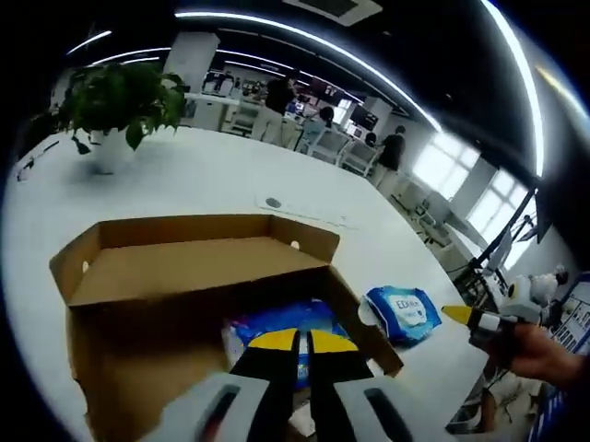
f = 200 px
What's the distance from my viewpoint to the spot at (315, 87), in centimeters? Tell me briefly. -> Maybe 226.9 cm.
nearer the camera? the spot at (371, 345) or the spot at (141, 207)
Answer in a sentence. -> The nearer one is the spot at (371, 345).
Camera distance of the spot at (328, 226), in centimeters? Answer in a sentence. -> I'd say 48.8 cm.
What distance is the spot at (237, 321) from the camera at, in centimeters? Answer in a sentence. -> The spot at (237, 321) sits about 17.8 cm away.
I need to know which of the spot at (182, 171) and the spot at (226, 136) is farther from the camera. Tell me briefly. -> The spot at (226, 136), by depth.
